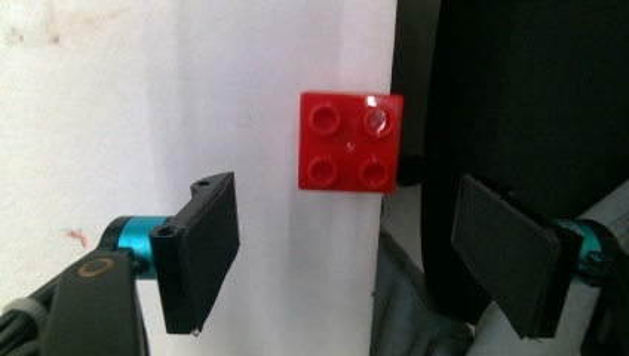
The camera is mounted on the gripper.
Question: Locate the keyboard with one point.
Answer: I can't find the keyboard in this picture.

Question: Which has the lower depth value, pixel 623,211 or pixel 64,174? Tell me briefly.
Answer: From the camera's viewpoint, the closer of pixel 623,211 and pixel 64,174 is pixel 64,174.

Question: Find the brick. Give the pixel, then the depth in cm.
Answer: 350,141, 9.6 cm

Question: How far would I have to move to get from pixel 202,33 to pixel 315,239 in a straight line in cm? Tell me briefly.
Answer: The direct distance between pixel 202,33 and pixel 315,239 works out to 10.4 cm.

